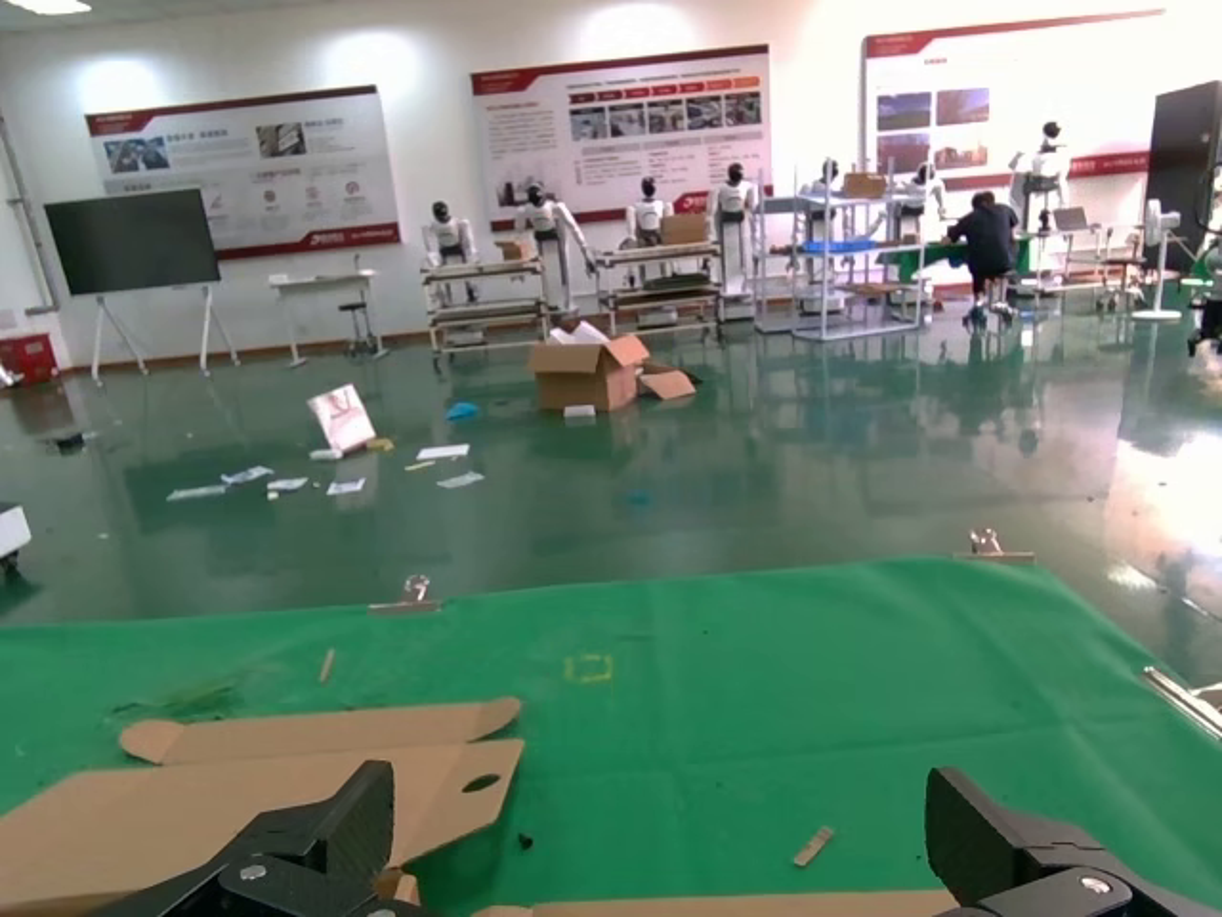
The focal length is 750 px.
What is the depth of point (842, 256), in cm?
639.7
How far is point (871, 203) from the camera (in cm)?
601.0
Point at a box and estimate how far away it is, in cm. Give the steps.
Position in the image: (575, 373)
Opposite edges: (536, 379), (635, 372)
Span in the image = sqrt((635 - 536)^2 + (379 - 372)^2) = 99 px
Actual span ≈ 58.9 cm
Depth = focal length * actual span / span in the image = 750 * 58.9 / 99 = 446.2 cm
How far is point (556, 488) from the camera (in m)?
3.394
